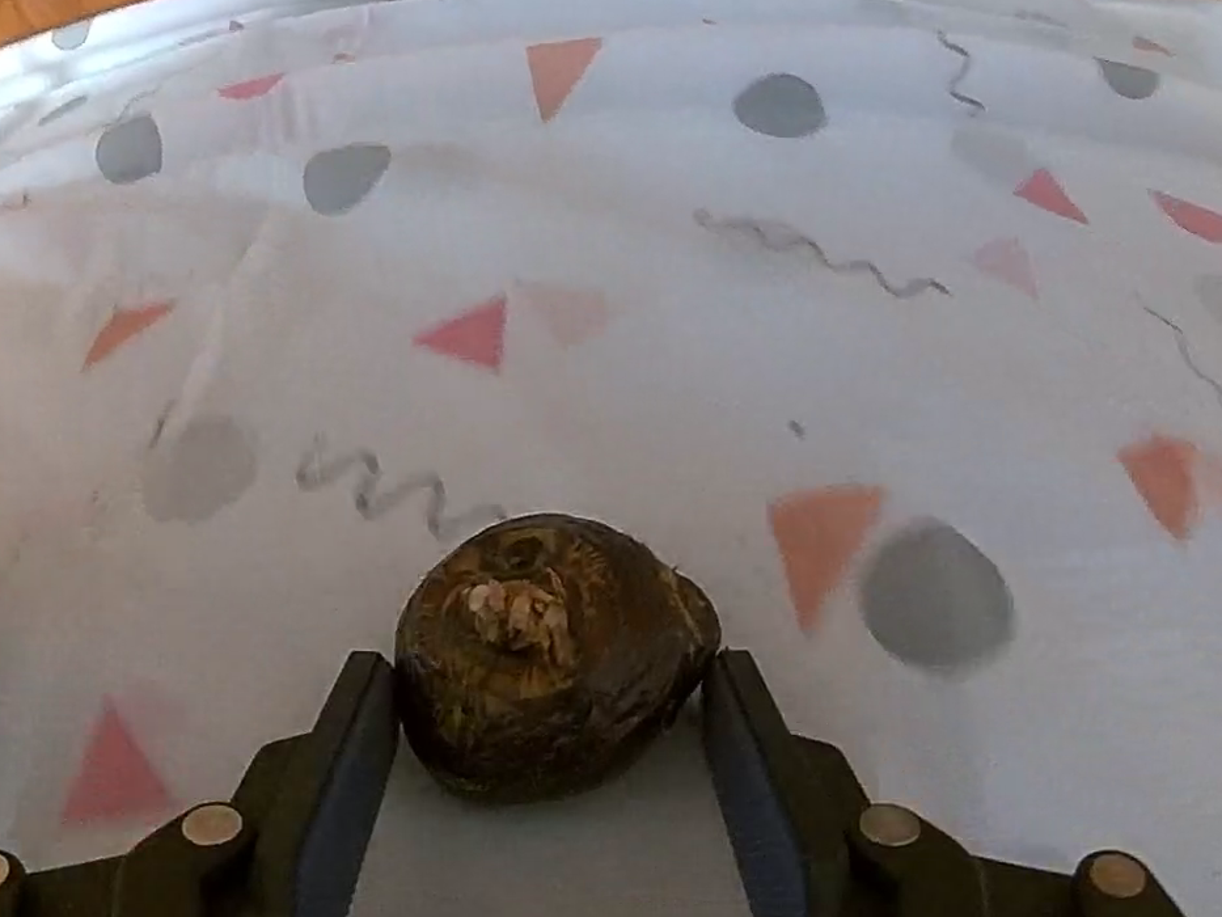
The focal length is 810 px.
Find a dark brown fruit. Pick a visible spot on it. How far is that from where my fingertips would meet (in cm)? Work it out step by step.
Where the fingertips would meet: at (553, 673), depth ≈ 12.9 cm
Dark brown fruit: at (553, 675), depth ≈ 10.2 cm
Ahead = object depth − fingertip depth = 10.2 − 12.9 = -2.7 cm
Right of the fingertips ≈ 0.0 cm
Down from the fingertips ≈ -0.8 cm
Straight-line distance = √(ahead² + right² + down²) = √((-2.7)² + 0.0² + (-0.8)²) = 2.8 cm
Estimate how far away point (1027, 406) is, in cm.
15.5
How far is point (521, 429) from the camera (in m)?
0.17
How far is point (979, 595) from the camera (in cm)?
12.9
